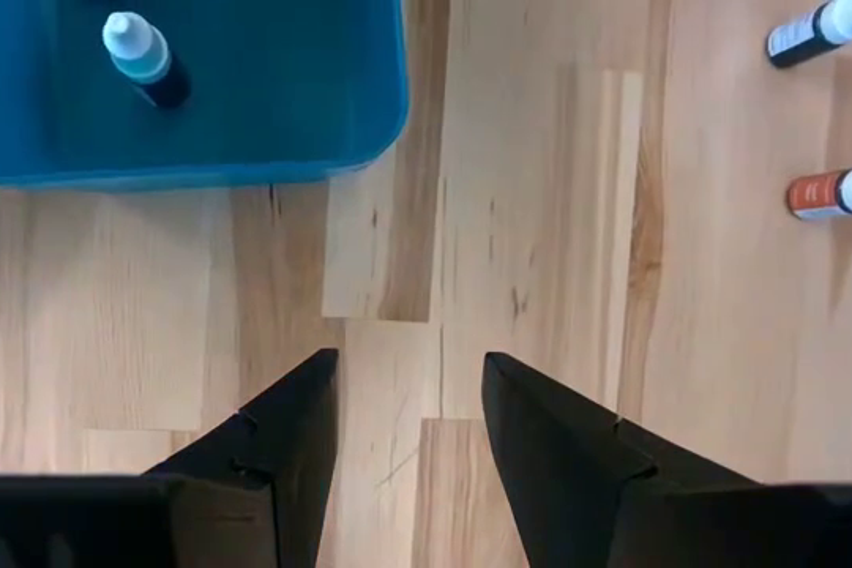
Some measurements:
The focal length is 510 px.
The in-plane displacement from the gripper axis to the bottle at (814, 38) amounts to 0.171 m to the right and 0.081 m up.
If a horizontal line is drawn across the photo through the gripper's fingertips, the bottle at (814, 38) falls above it.
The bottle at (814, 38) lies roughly 0.232 m from the fingertips.
